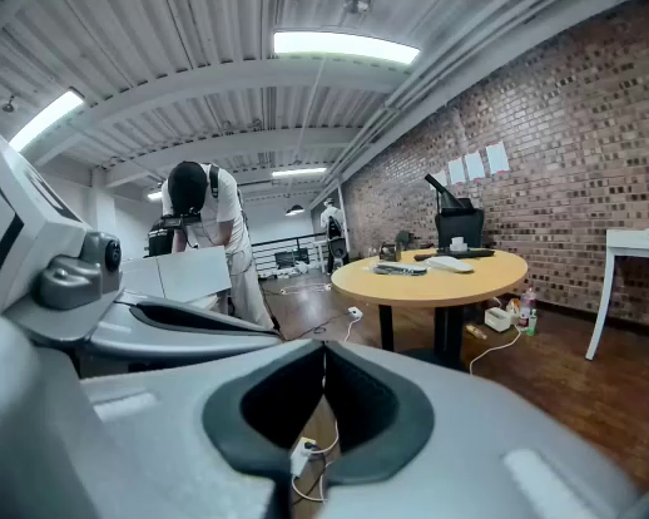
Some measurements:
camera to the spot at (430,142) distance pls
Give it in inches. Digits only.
83.3
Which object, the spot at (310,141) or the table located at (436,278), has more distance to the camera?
spot at (310,141)
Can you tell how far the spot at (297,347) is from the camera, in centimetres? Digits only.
9.8
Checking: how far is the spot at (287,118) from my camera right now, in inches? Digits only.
105.0
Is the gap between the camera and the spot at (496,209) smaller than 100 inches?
Yes.
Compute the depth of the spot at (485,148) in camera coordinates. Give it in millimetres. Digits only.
1441
